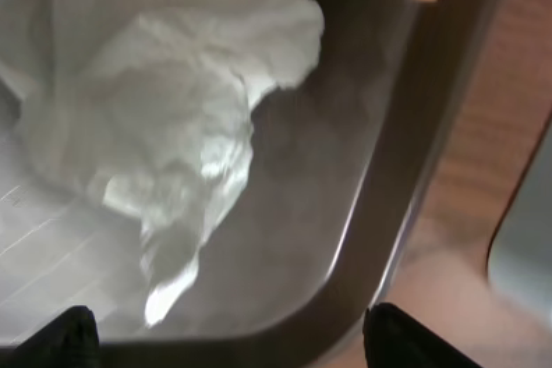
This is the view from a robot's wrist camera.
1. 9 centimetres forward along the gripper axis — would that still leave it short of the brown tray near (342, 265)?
No.
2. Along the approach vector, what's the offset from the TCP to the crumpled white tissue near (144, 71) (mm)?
22 millimetres.
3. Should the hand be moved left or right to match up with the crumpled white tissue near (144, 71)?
Left.
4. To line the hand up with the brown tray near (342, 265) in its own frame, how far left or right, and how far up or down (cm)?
4.1 centimetres to the right, 3.2 centimetres down.
